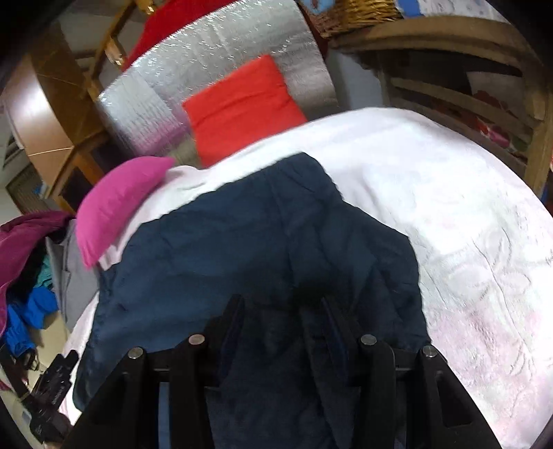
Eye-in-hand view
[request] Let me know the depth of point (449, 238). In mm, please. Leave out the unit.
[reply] 174
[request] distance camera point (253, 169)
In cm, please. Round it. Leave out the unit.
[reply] 45
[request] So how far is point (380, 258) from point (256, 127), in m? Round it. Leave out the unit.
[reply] 0.63
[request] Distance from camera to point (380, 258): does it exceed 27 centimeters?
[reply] No.
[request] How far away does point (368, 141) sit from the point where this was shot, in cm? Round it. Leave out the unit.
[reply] 35
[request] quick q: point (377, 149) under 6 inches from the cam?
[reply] No.
